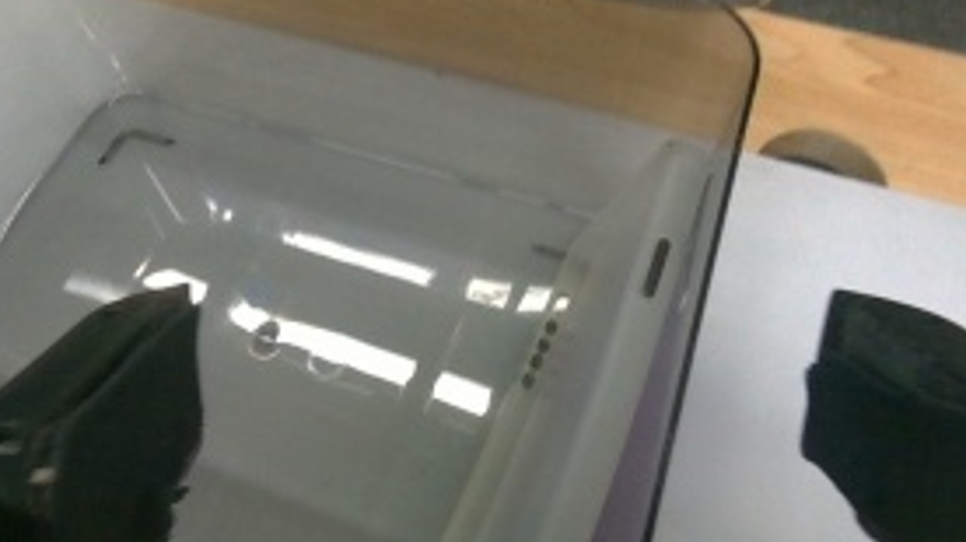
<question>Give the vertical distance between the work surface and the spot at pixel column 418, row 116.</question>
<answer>0.00 m.</answer>
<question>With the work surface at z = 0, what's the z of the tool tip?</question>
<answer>0.12 m.</answer>
